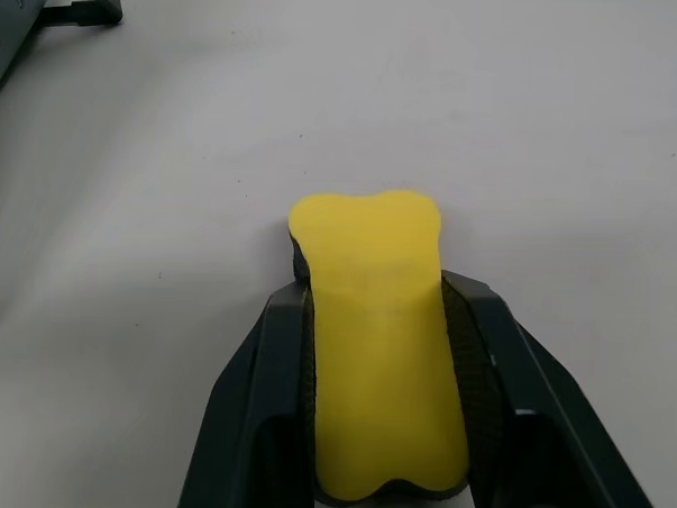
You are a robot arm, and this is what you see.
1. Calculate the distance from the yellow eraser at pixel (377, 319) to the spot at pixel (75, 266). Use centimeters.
7.7
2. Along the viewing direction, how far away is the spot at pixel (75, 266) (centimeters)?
10.9
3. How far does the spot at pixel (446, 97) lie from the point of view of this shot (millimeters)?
144
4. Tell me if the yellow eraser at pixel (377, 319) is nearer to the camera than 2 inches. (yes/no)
No
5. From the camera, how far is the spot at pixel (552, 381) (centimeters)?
6.5
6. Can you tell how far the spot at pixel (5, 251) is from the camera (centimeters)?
11.2
